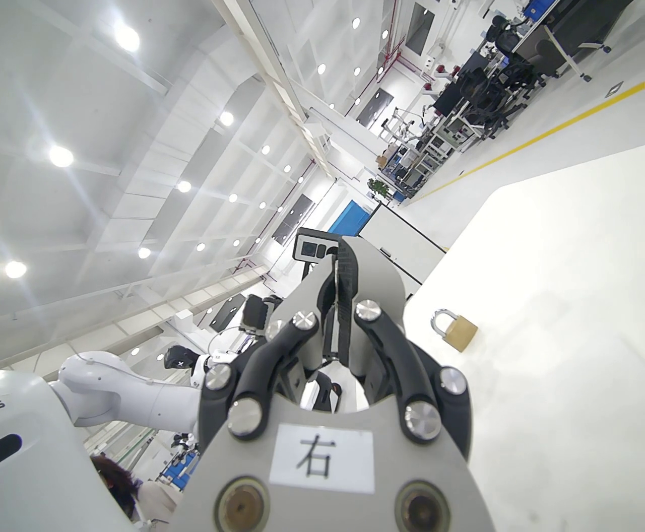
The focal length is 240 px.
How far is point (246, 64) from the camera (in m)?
3.44
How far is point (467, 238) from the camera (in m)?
0.54
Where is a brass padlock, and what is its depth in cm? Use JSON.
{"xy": [460, 331], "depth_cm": 33.6}
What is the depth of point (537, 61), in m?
2.72
